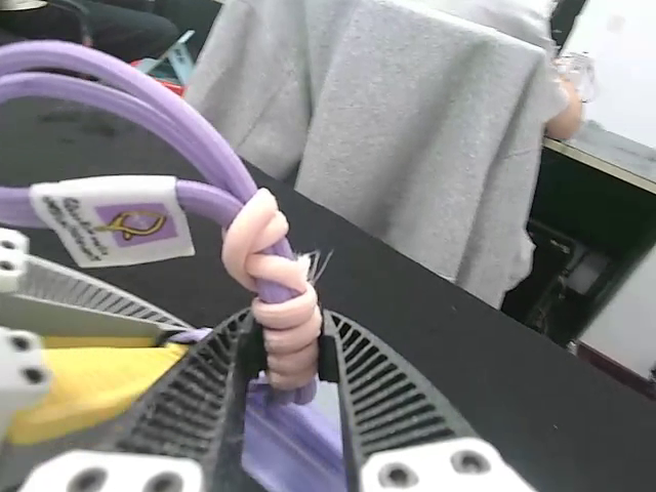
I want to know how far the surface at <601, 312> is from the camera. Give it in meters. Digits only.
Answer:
1.503
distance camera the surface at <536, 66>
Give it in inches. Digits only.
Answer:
23.0
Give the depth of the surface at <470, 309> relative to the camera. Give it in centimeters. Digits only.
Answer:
42.5
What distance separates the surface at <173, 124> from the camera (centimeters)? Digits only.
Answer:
10.2
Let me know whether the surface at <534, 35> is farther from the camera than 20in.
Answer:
yep
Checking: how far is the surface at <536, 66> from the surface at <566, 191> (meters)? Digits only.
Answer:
0.968
